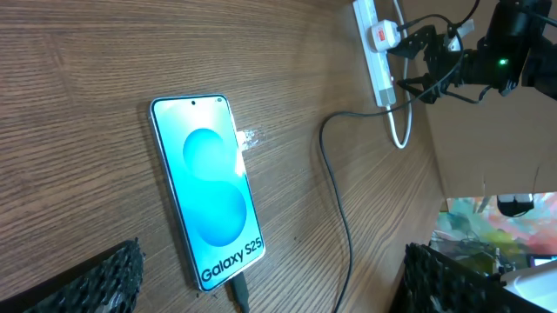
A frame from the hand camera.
1. Gripper aimed at the phone at (192, 120), within 0.039 meters? Write 1 for yes and 0 for no.
0
2. How far does the TCP still need to travel forward to reach the level of the phone at (192, 120), in metres? Reply in plain English.
Only counting the approach direction, the phone at (192, 120) is forward of the fingertip plane by 0.136 meters.
